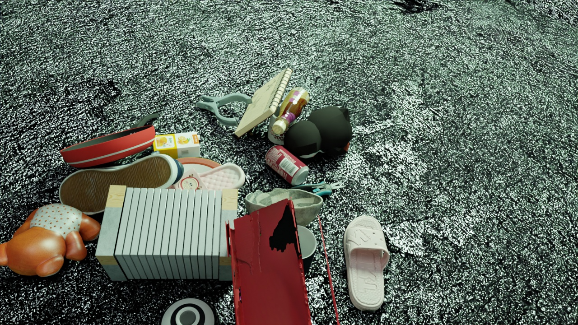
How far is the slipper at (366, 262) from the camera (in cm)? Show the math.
Edges: (362, 215), (373, 310)
Real span across the view ≈ 21.4 cm
Apparent span = √((373 - 362)² + (310 - 215)²) = 96 px
Focal length ≈ 410 px
Depth = focal length · real span / apparent span = 410 · 21.4 / 96 = 91.4 cm
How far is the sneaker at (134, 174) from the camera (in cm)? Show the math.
Edges: (59, 197), (182, 170)
Real span across the view ≈ 29.0 cm
Apparent span = √((182 - 59)² + (197 - 170)²) = 126 px
Depth = focal length · real span / apparent span = 410 · 29.0 / 126 = 94.4 cm
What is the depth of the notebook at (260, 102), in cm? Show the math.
Edges: (289, 68), (238, 137)
Real span across the view ≈ 25.1 cm
Apparent span = √((289 - 238)² + (137 - 68)²) = 86 px
Depth = focal length · real span / apparent span = 410 · 25.1 / 86 = 119.7 cm
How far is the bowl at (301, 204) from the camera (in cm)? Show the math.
Edges: (246, 196), (318, 213)
Real span across the view ≈ 17.2 cm
Apparent span = √((318 - 246)² + (213 - 196)²) = 74 px
Depth = focal length · real span / apparent span = 410 · 17.2 / 74 = 95.3 cm
